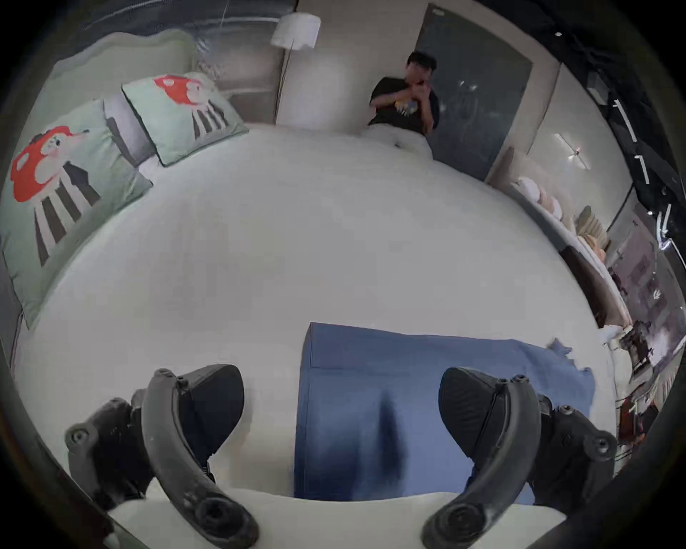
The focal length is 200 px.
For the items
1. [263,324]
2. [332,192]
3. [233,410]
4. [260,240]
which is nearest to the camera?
[233,410]

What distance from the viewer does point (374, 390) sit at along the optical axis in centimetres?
14.7

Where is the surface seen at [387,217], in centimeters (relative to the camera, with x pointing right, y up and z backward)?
(7.5, 9.8, -33.7)

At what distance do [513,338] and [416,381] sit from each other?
183 millimetres

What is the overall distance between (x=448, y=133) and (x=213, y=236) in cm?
272.4

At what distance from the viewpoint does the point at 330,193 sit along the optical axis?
35.6cm

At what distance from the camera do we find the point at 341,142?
665 mm

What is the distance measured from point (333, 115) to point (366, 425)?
2523mm

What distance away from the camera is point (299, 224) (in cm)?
27.5

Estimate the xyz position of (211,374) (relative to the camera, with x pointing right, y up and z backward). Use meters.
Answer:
(-0.058, -0.044, -0.071)

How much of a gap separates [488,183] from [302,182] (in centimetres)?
295.7

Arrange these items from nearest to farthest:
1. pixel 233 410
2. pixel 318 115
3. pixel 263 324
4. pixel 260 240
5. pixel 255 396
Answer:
pixel 233 410 < pixel 255 396 < pixel 263 324 < pixel 260 240 < pixel 318 115

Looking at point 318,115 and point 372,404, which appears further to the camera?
point 318,115

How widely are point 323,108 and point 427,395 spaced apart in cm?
253.4

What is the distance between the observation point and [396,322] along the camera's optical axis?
0.657 feet

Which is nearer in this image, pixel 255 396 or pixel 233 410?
pixel 233 410

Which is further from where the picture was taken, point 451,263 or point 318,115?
point 318,115

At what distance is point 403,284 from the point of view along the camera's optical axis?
0.239m

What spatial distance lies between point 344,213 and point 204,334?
0.257 meters

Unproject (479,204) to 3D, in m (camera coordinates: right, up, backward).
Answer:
(0.450, 0.232, -0.551)

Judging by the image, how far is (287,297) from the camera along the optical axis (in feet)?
0.641

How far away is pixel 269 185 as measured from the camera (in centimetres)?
33.8

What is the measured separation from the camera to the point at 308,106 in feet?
5.699
